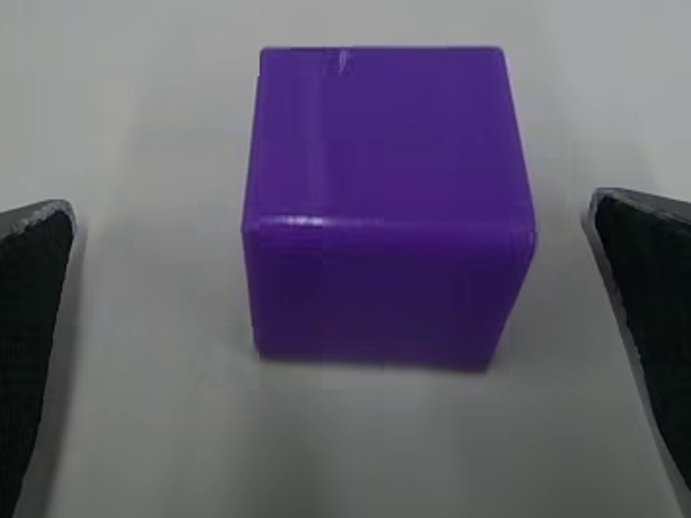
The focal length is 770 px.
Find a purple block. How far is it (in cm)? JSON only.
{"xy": [389, 200], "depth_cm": 8.0}
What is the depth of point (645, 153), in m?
0.117
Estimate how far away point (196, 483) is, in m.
0.090
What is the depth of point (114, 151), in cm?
12.1
